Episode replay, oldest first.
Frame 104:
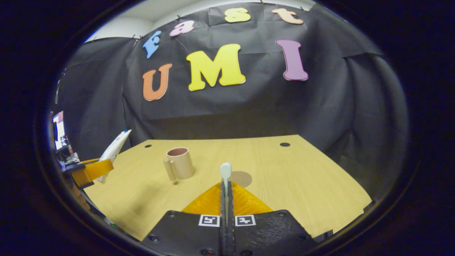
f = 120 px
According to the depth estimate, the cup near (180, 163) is 36 cm from the camera.
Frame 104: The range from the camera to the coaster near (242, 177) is 35 cm.
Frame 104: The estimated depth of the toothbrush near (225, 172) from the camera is 14 cm.
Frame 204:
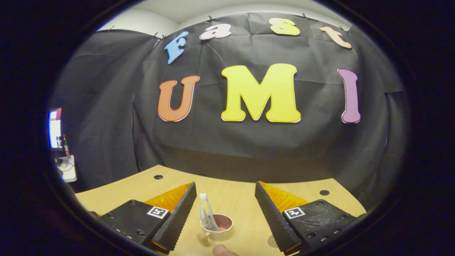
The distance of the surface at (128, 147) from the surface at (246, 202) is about 94 cm.
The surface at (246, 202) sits 40 cm from the camera.
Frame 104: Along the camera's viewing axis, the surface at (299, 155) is 43 cm out.
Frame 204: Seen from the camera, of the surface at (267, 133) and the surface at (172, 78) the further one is the surface at (172, 78).
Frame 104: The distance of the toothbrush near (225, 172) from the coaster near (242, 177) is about 25 cm.
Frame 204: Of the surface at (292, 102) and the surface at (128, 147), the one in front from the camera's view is the surface at (292, 102).
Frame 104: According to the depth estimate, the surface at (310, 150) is 46 cm from the camera.
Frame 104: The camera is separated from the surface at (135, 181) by 33 cm.
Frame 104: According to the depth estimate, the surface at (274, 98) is 61 cm from the camera.
